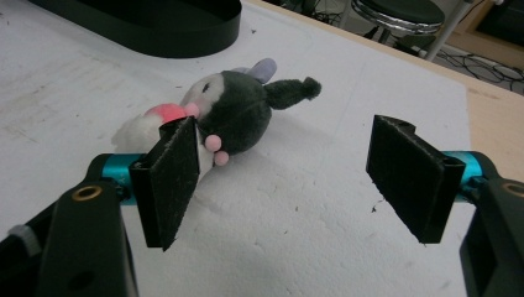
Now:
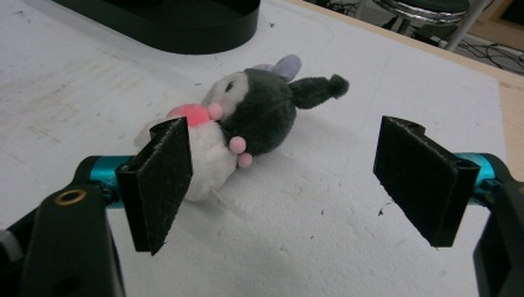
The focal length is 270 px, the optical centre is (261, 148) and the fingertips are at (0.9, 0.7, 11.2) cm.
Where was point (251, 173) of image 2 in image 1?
[228, 172]
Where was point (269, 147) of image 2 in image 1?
[244, 146]
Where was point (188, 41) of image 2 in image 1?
[171, 45]
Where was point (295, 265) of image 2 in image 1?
[269, 259]
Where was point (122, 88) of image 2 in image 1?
[103, 90]
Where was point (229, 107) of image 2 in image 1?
[205, 106]
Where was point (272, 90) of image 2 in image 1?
[247, 91]
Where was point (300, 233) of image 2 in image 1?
[275, 228]
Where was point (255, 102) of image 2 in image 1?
[230, 102]
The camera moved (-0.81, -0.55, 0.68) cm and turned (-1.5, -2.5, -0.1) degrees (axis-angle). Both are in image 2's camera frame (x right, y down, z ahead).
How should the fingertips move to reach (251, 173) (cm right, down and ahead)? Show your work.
In image 1: (228, 172)
Lens distortion: small, but the shift is too small to rely on once the turn is undone
Estimated depth ≈ 18.9 cm
Right of the camera = (x - centre x) * depth / focal length = (251 - 261) * 18.9 / 270 = -0.7 cm
Down from the camera = (y - centre y) * depth / focal length = (173 - 148) * 18.9 / 270 = 1.7 cm
Offset = (right, down, depth) - fingertips = (-0.7, 1.7, 18.9) - (0.9, 0.7, 11.2) = (-1.6, 1.0, 7.7) cm
Would the fingertips close on that exact spot? no
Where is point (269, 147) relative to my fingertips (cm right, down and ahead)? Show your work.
In image 1: (244, 146)
Lens distortion: small
Without the rotation = (244, 146) rotated by (1.5, 2.5, 0.1) degrees = (256, 139)
Shift in x = 256 - 269 = -13 px
Pixels from centre = 256 - 261 = -5 px
Depth = (focal length * move right - pixels from centre * move ahead) / shift = (270 * (-0.81) - (-5) * 0.68) / (-13) = (-218.7 - (-3.4)) / (-13) = -215.3 / (-13) = 16.6 cm
Right of the camera = (x - centre x) * depth / focal length = (269 - 261) * 16.6 / 270 = 0.5 cm
Down from the camera = (y - centre y) * depth / focal length = (147 - 148) * 16.6 / 270 = -0.1 cm
Offset = (right, down, depth) - fingertips = (0.5, -0.1, 16.6) - (0.9, 0.7, 11.2) = (-0.4, -0.8, 5.4) cm
Would the fingertips close on that exact spot? no
